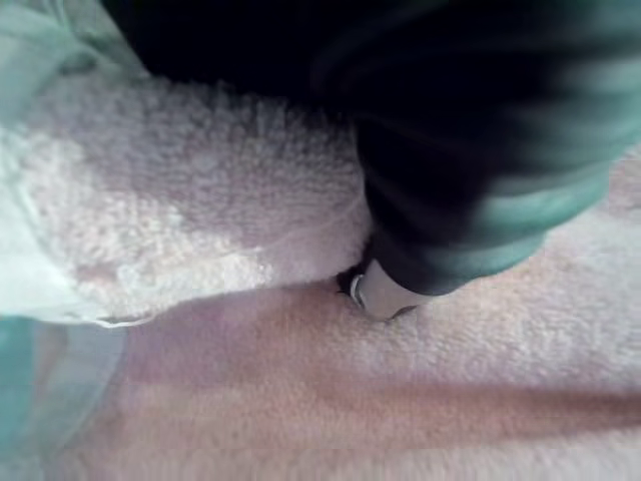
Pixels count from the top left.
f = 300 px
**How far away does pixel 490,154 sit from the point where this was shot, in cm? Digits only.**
4.4

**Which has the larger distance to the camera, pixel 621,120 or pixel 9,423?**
pixel 9,423

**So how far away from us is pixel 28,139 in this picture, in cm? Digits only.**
6.1

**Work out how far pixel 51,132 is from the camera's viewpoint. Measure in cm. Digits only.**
6.5

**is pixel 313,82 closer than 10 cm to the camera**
Yes

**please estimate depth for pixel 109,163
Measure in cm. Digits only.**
7.0

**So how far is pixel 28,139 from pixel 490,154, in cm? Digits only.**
8.7

